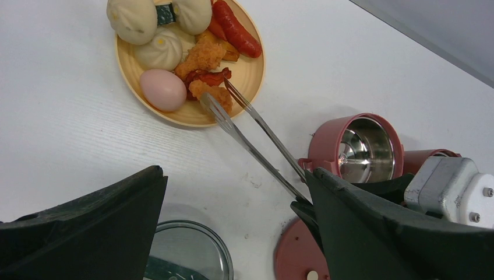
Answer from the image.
Q1. Suppose the food at pixel (162, 86) gets nudged to the left in the picture; would it end up more centred?
A: yes
B: no
A1. B

Q2. After a pan to centre the food at pixel (162, 86) that goes twice as far as needed, on which side of centre does the food at pixel (162, 86) end up, right or left?
A: right
B: left
A2. A

